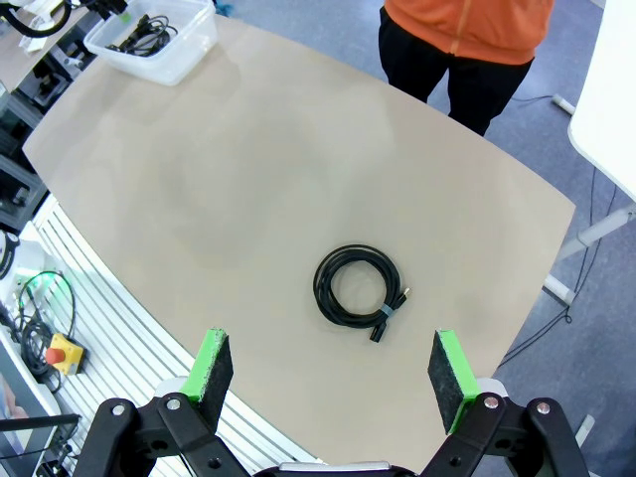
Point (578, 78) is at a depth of 62.6 inches.
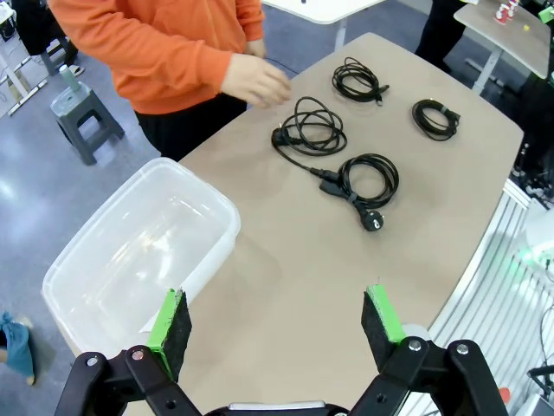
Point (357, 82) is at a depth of 30.5 inches.
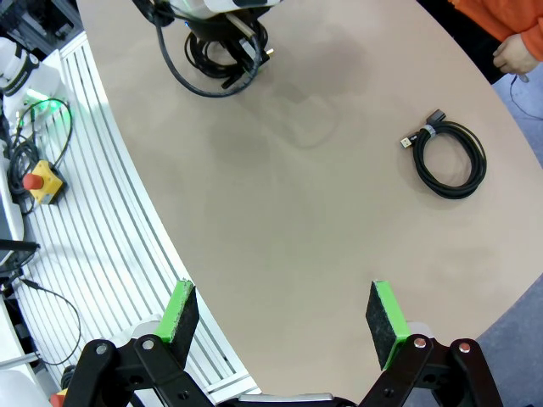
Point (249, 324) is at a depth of 16.1 inches.
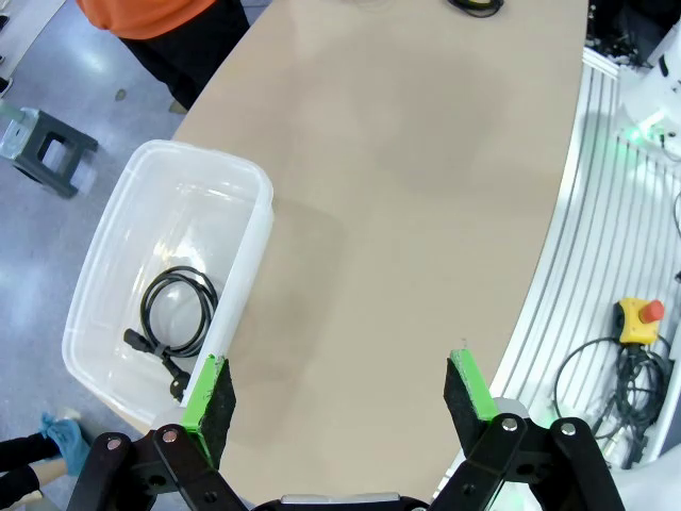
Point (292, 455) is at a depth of 18.5 inches.
